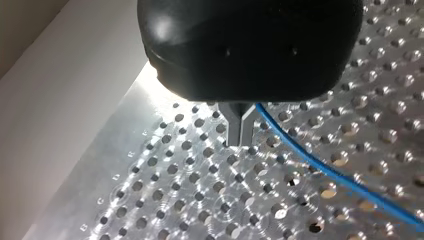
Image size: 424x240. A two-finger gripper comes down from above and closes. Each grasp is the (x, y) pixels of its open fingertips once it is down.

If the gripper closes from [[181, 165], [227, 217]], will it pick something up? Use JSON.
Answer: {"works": false, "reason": "misses"}

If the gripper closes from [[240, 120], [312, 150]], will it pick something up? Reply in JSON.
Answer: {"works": true}

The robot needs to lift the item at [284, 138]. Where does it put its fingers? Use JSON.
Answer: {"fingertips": [[272, 172], [301, 103]]}

